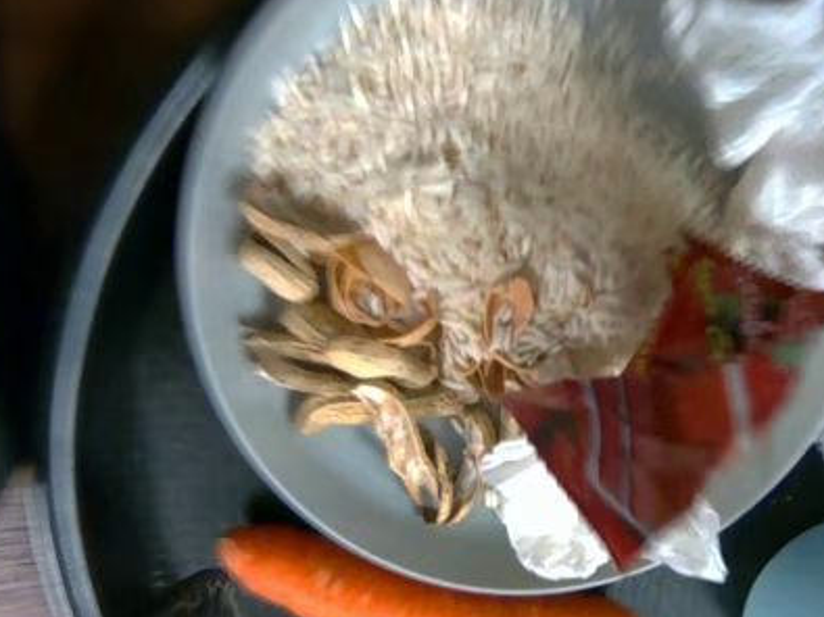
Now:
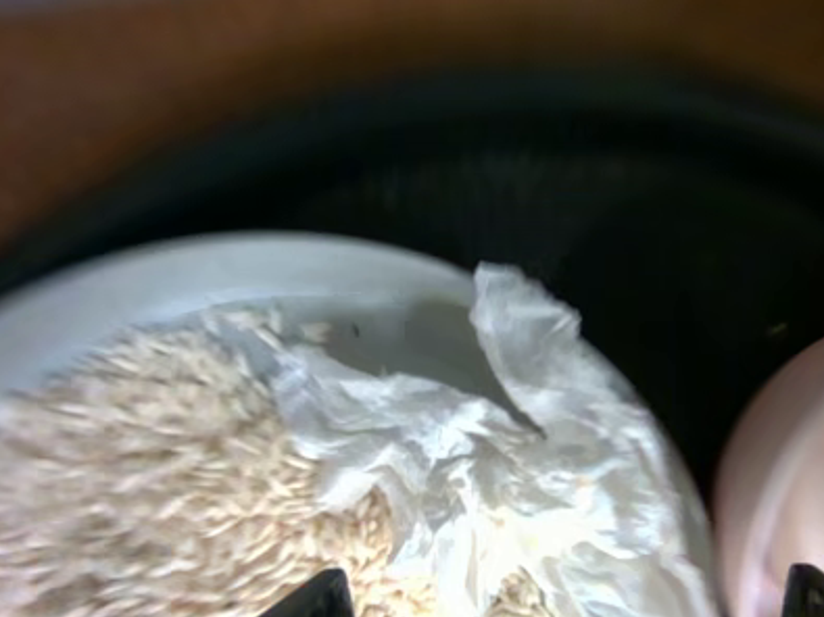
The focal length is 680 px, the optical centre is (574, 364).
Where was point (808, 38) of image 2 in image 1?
out of view
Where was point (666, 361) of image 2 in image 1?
out of view
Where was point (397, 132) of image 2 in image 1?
out of view
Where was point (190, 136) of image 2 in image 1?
out of view
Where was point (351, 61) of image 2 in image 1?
out of view
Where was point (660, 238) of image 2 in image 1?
out of view
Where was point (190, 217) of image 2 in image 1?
out of view
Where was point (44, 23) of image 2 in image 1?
out of view
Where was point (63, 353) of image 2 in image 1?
out of view
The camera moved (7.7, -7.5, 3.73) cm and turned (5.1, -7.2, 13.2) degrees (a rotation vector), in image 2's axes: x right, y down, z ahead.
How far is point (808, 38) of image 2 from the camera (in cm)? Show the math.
Match in image 1: out of view, so can't triangulate
Depth ~ 16.5 cm
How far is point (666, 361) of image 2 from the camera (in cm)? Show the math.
Match in image 1: out of view, so can't triangulate
Depth ~ 16.9 cm
